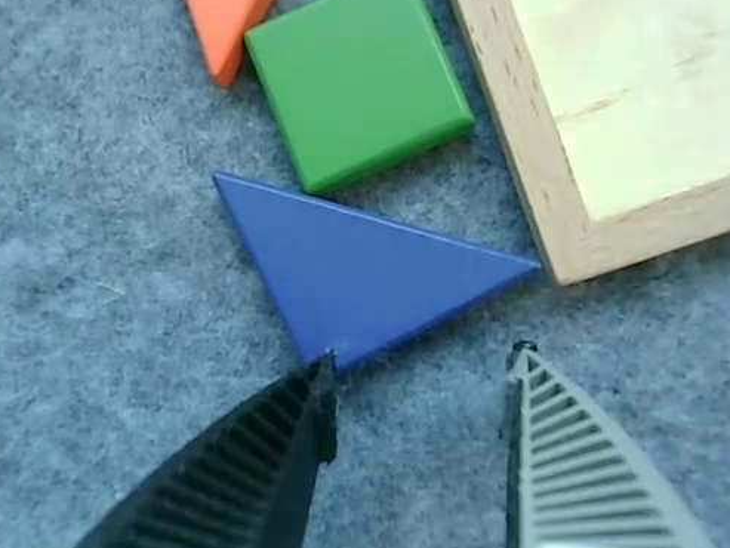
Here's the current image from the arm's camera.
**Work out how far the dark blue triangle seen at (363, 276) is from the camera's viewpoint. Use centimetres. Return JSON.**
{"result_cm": 12.4}

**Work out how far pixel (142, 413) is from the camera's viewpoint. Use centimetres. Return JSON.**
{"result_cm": 13.6}

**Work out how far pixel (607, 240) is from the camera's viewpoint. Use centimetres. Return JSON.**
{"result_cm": 12.0}

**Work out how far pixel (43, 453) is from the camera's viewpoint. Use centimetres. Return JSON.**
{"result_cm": 13.7}

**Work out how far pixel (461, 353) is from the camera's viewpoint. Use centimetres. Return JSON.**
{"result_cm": 13.0}

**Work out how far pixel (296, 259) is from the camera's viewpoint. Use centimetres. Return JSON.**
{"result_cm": 12.5}

